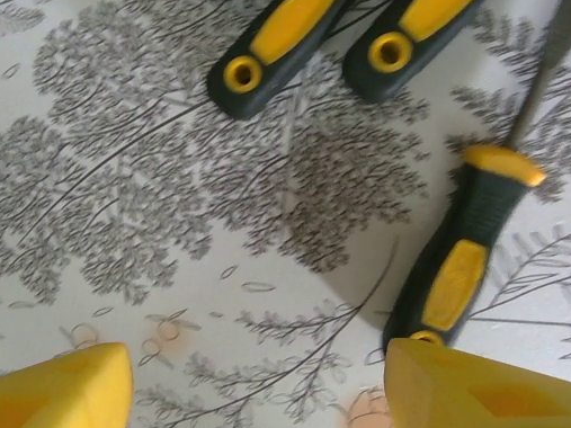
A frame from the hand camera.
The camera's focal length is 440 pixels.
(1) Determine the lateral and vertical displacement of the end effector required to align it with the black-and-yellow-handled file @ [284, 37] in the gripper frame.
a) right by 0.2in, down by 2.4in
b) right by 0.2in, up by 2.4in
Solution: b)
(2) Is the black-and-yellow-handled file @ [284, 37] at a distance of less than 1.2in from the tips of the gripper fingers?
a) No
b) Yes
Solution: a)
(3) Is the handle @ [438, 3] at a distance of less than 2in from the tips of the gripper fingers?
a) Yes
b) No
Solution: b)
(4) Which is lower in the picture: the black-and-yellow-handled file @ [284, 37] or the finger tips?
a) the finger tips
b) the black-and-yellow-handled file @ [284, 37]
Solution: a)
